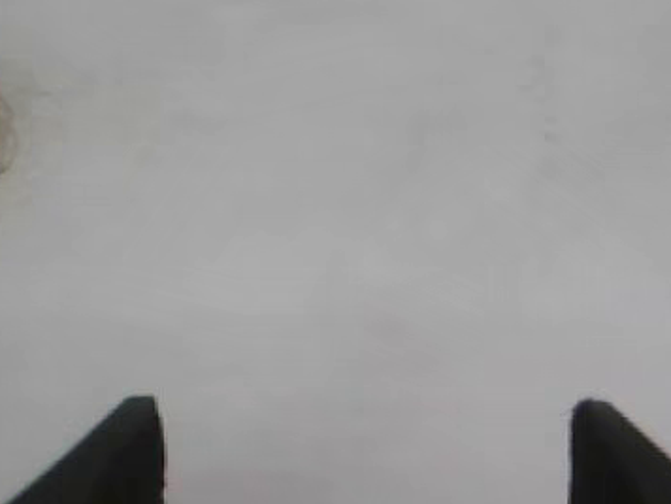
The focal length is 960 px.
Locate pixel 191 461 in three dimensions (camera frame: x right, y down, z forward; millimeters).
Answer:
(-53, 77, 364)

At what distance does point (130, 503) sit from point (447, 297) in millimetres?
309

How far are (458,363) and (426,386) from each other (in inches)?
0.67

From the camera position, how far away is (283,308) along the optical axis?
406 mm

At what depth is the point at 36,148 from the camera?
0.470m

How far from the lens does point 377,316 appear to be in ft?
1.321

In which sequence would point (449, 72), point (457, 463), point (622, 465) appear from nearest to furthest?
1. point (622, 465)
2. point (457, 463)
3. point (449, 72)

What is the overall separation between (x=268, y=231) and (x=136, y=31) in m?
0.162

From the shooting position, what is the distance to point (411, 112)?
47.9cm

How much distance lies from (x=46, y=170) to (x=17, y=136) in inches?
1.15

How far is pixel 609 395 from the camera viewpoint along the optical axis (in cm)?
37.6

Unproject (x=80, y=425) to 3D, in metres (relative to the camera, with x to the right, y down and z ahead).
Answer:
(-0.097, 0.066, 0.376)

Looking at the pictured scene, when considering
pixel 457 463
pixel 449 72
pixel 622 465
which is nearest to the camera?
pixel 622 465

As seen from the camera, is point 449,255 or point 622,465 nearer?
point 622,465

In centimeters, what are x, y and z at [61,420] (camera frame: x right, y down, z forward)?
(-10.5, 6.4, 37.8)

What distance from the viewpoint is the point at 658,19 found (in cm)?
51.8

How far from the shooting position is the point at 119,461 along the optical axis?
10.3 centimetres

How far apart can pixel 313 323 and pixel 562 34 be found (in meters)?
0.225

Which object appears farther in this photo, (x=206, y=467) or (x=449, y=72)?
(x=449, y=72)

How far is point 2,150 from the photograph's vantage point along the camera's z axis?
470mm

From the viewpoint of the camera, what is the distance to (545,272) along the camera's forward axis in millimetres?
414

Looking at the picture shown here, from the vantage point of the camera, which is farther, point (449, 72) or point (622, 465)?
point (449, 72)

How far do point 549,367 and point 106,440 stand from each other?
0.299 m
